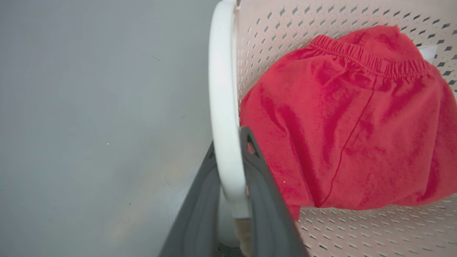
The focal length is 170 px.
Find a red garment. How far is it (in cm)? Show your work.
Location: (350, 117)
Endpoints: (339, 38), (360, 209)
Apparent size = sqrt((360 - 339)^2 + (209 - 38)^2) = 172 px
Real size: about 16.1 cm
Distance = focal length * real size / apparent size = 170 * 16.1 / 172 = 15.9 cm
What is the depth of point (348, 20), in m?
0.164
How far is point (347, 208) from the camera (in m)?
0.155
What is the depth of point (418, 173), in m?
0.137
